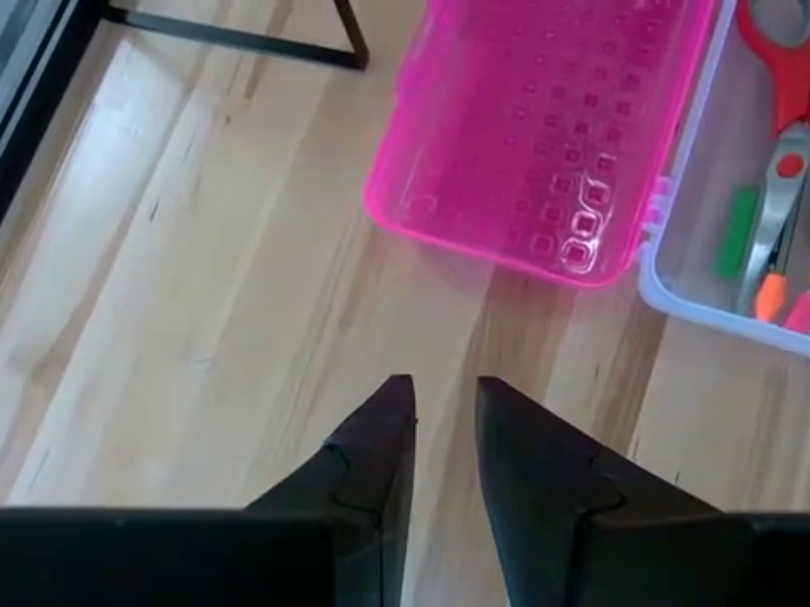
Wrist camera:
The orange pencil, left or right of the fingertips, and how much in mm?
Right 171 mm.
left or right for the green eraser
Right.
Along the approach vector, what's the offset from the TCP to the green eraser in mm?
Approx. 167 mm.
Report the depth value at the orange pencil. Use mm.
Approx. 247 mm.
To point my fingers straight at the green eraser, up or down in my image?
Up.
